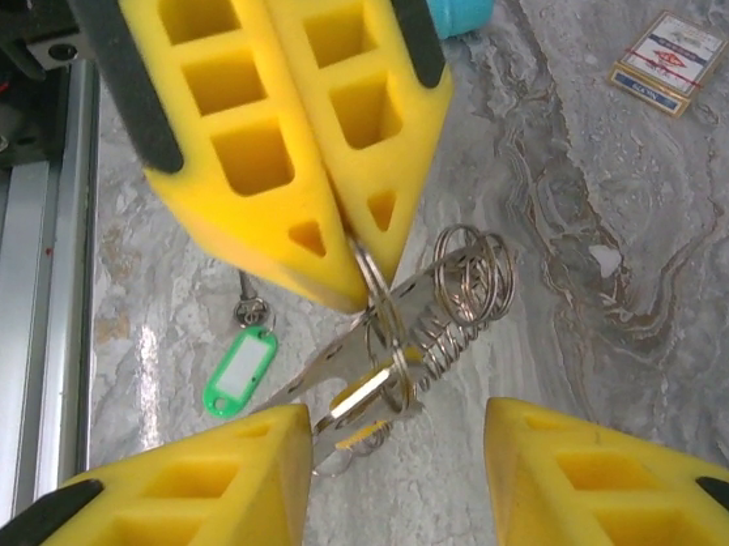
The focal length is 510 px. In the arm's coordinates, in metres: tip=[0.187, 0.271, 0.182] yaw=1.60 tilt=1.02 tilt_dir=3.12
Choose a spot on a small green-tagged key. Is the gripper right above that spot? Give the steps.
Small green-tagged key: at (227, 392)
Going straight down, the gripper lands at: (373, 509)
Error right in the image: about -0.072 m
Error up in the image: about 0.053 m
Image right, in the arm's axes = (cos(yaw), sin(yaw)) = (cos(1.60), sin(1.60)) = (-0.029, 1.000)
Image up, in the arm's axes = (-sin(yaw), cos(yaw)) = (-1.000, -0.029)
Move = error right * image right + error up * image up = -0.072 * (-0.029, 1.000) + 0.053 * (-1.000, -0.029) = (-0.051, -0.074) m
Target = tip + move = (0.187, 0.271) + (-0.051, -0.074) = (0.136, 0.197) m
Length of the move = sqrt((-0.051)^2 + (-0.074)^2) = 0.090 m
Lined up (within 0.02 m)? 0.090 >= 0.02, so no
